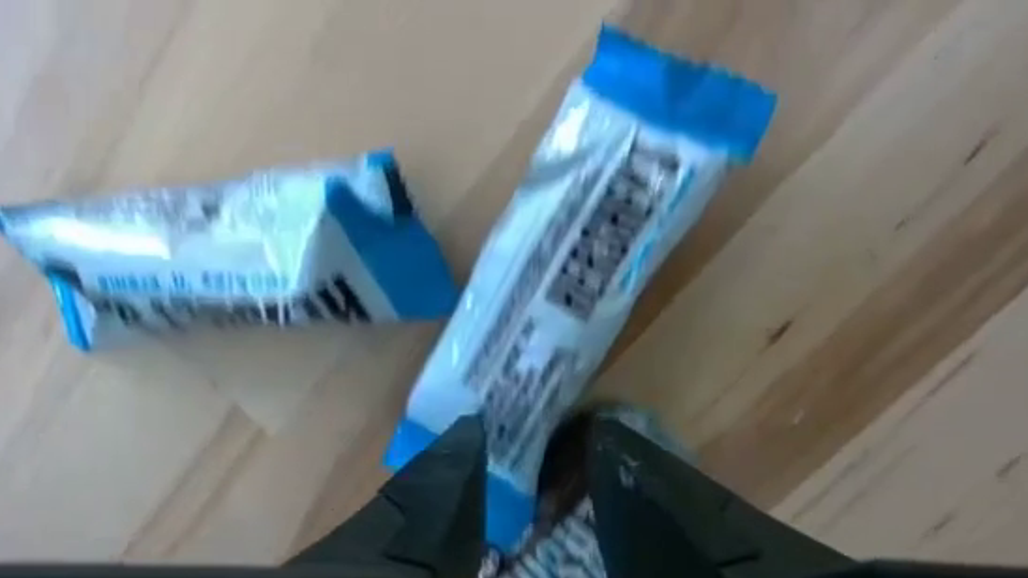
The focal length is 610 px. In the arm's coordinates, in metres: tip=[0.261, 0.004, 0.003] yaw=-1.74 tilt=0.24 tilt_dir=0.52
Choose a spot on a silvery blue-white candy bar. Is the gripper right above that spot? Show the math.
Silvery blue-white candy bar: pixel (293, 244)
Where the gripper would land: (544, 448)
Error right in the picture ≈ -0.045 m
Error up in the picture ≈ 0.036 m
Picture right, in the arm's axes = (cos(yaw), sin(yaw)) = (cos(-1.74), sin(-1.74)) = (-0.168, -0.986)
Picture up, in the arm's axes = (-sin(yaw), cos(yaw)) = (0.986, -0.168)
Move = error right · picture right + error up · picture up = -0.045 · (-0.168, -0.986) + 0.036 · (0.986, -0.168) = (0.043, 0.038) m
Target = tip + move = (0.261, 0.004) + (0.043, 0.038) = (0.304, 0.042) m
Distance to move = √(0.043² + 0.038²) = 0.057 m
Lined up (within 0.02 m)? 0.057 ≥ 0.02, so no
